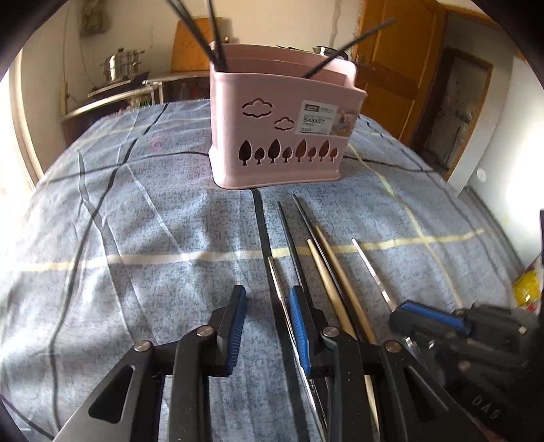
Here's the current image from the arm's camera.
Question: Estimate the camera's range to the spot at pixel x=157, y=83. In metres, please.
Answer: About 0.756 metres.

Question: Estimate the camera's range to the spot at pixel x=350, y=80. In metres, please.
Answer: About 0.170 metres.

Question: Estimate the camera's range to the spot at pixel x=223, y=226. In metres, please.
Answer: About 0.159 metres.

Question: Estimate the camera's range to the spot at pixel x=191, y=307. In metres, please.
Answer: About 0.116 metres.

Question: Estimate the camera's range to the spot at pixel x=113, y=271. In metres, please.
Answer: About 0.120 metres.

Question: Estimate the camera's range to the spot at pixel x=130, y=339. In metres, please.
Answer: About 0.094 metres.

